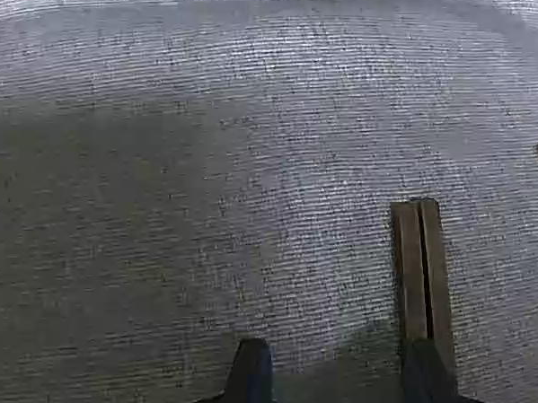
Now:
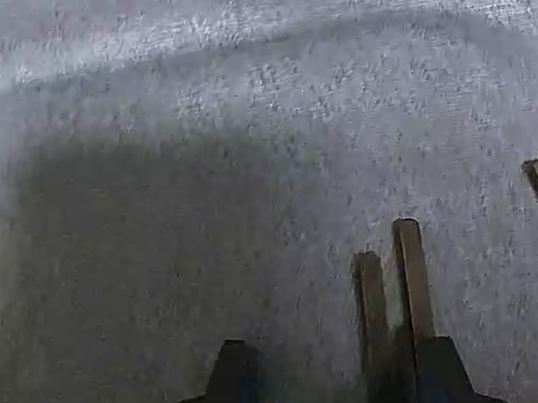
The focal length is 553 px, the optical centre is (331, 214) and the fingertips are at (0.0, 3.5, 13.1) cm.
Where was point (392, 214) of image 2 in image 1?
[424, 175]
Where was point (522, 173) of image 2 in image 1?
[535, 153]
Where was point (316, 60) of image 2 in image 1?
[362, 25]
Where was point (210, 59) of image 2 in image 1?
[262, 9]
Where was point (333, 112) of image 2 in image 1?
[376, 74]
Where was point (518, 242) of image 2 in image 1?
[531, 213]
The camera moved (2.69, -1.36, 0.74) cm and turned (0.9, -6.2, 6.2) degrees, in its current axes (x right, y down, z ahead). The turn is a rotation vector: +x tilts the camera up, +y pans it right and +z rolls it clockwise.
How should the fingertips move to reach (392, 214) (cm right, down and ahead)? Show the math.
In image 1: (424, 175)
Lens distortion: small
Without the rotation = (424, 175) rotated by (-0.9, 6.2, -6.2) degrees = (482, 170)
Parallax in x = 482 - 392 = 90 px
Pixels from centre = 482 - 331 = 151 px
Depth = (focal length * move right - pixels from centre * move ahead) / parallax = (553 * 2.69 - 151 * 0.74) / 90 = (1487.57 - 111.74) / 90 = 1375.83 / 90 = 15.3 cm
Right of the camera = (x - centre x) * depth / focal length = (392 - 331) * 15.3 / 553 = 1.7 cm
Down from the camera = (y - centre y) * depth / focal length = (214 - 214) * 15.3 / 553 = 0.0 cm
Offset = (right, down, depth) - fingertips = (1.7, 0.0, 15.3) - (0.0, 3.5, 13.1) = (1.7, -3.5, 2.2) cm
Is that point where the fingertips would close? no
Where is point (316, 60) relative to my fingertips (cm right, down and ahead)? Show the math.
In image 1: (362, 25)
Lens distortion: small
Without the rotation = (362, 25) rotated by (-0.9, 6.2, -6.2) degrees = (402, 27)
Parallax in x = 402 - 316 = 86 px
Pixels from centre = 402 - 331 = 71 px
Depth = (focal length * move right - pixels from centre * move ahead) / parallax = (553 * 2.69 - 71 * 0.74) / 86 = (1487.57 - 52.54) / 86 = 1435.03 / 86 = 16.7 cm
Right of the camera ~ -0.5 cm
Down from the camera ~ -4.8 cm
Offset = (right, down, depth) - fingertips = (-0.5, -4.8, 16.7) - (0.0, 3.5, 13.1) = (-0.5, -8.3, 3.6) cm
Is that point where the fingertips would close? no
